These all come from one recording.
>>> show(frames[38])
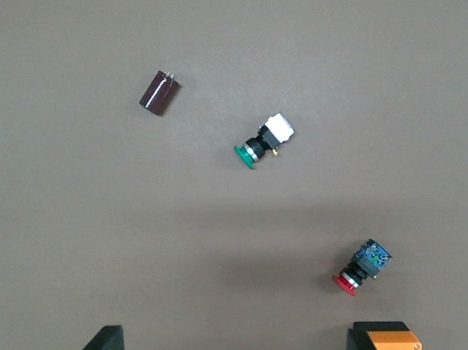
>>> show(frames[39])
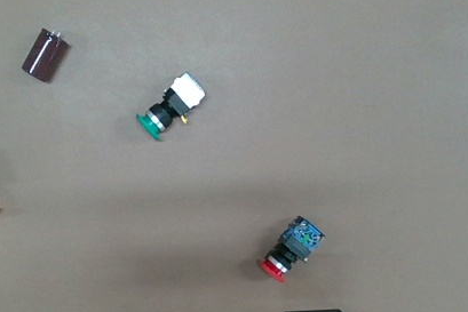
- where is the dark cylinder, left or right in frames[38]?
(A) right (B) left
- (B)
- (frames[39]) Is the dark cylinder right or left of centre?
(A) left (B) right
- (A)
